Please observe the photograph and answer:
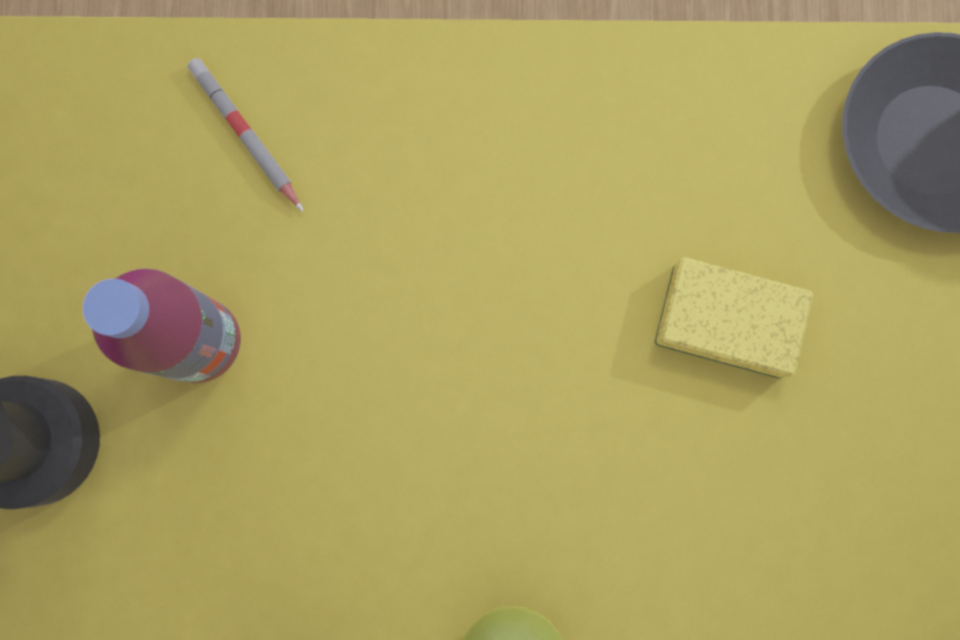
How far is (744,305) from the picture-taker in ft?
1.902

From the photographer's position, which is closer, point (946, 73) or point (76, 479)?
point (76, 479)

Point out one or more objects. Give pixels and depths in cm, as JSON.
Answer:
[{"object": "bottle", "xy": [162, 326], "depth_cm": 48.8}]

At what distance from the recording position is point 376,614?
578 mm

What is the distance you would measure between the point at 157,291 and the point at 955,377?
0.519 meters

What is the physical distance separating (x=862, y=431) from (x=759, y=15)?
36.33 inches

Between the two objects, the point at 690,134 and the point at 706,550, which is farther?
the point at 690,134

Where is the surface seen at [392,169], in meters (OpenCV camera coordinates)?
(-0.062, -0.106, 0.622)

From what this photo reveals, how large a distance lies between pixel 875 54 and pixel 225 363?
49.4 centimetres

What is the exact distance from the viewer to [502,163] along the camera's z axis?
623 mm

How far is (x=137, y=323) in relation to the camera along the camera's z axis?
46.7 cm

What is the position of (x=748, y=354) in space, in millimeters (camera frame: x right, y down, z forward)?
(176, 23, 575)

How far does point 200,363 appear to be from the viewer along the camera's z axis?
546 mm

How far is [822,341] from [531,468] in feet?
0.715

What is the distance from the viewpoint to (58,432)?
56.1 cm

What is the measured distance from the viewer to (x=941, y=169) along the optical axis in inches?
24.29

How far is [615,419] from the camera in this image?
1.955ft
